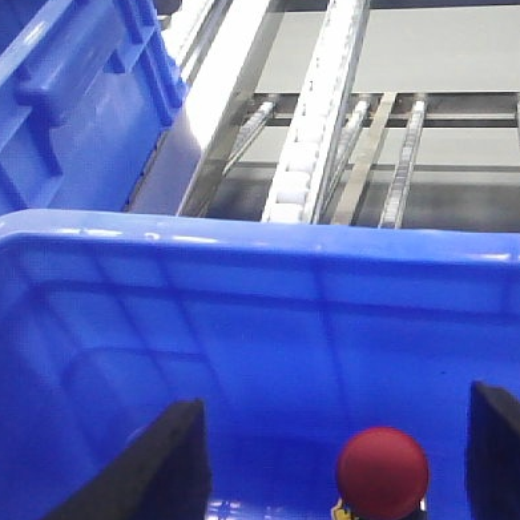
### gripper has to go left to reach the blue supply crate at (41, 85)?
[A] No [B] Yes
[B]

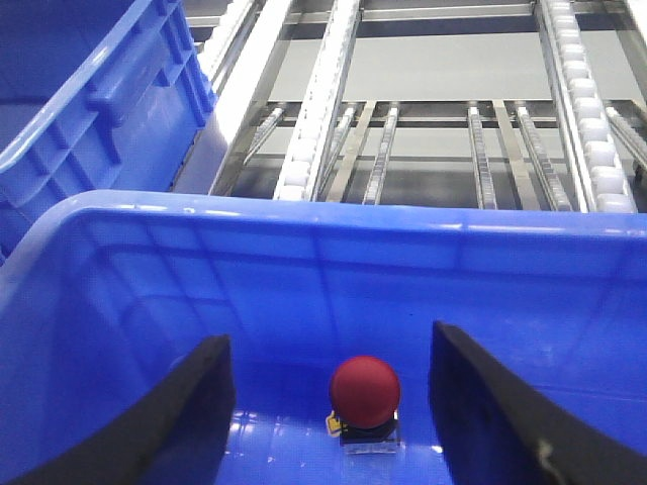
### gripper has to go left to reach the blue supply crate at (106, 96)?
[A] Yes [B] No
[A]

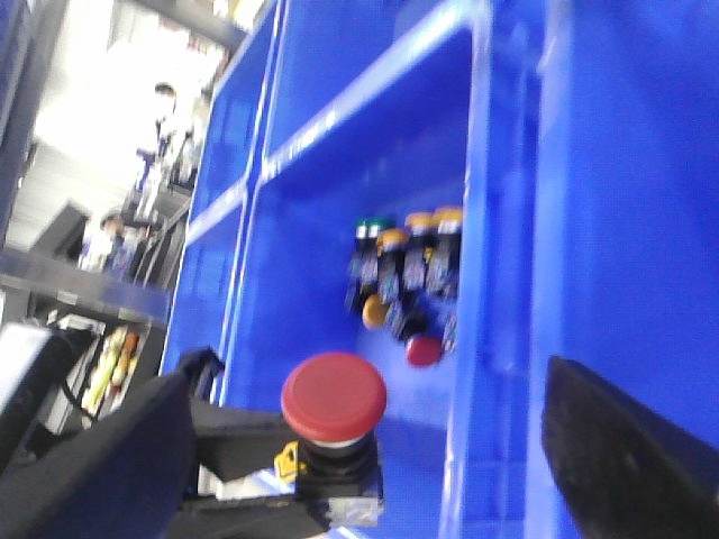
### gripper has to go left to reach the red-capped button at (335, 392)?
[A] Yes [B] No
[A]

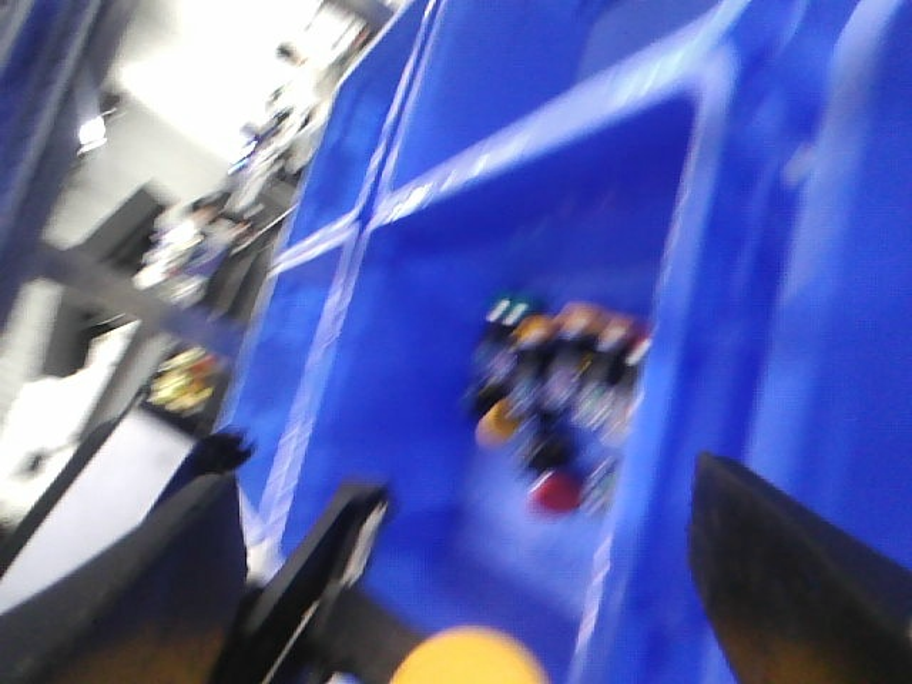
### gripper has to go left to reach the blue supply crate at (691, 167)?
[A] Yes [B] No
[B]

